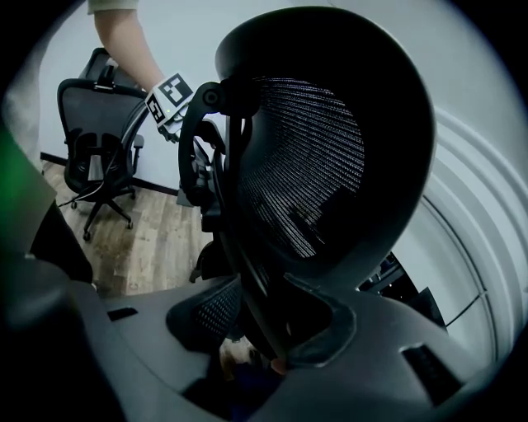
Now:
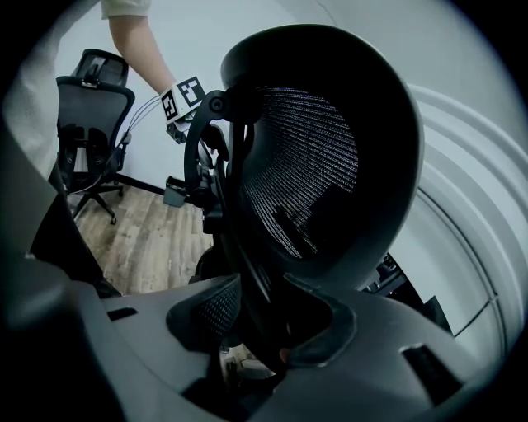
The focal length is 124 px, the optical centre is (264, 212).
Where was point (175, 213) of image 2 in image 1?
[189, 213]
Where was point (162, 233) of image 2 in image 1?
[180, 234]
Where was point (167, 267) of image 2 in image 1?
[188, 267]
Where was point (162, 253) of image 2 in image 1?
[183, 253]
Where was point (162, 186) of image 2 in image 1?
[176, 187]
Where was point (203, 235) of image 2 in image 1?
hidden
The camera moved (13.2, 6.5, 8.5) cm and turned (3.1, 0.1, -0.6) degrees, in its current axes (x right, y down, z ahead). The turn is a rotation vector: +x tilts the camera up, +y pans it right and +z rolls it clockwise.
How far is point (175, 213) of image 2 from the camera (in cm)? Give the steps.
In image 1: (189, 213)
Lens distortion: too large to triangulate
Estimated depth ≈ 122.9 cm
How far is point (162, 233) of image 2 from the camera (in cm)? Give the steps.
In image 1: (180, 234)
Lens distortion: too large to triangulate
Estimated depth ≈ 97.6 cm
